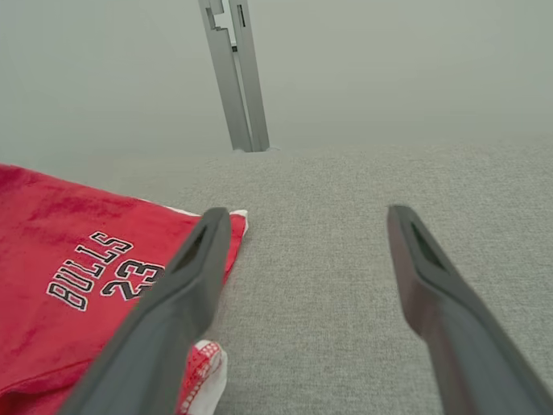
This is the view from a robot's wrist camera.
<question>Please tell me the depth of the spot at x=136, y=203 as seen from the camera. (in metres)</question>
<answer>0.312</answer>
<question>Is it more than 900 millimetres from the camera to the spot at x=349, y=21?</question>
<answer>No</answer>
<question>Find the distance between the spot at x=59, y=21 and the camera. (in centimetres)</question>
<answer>69.6</answer>
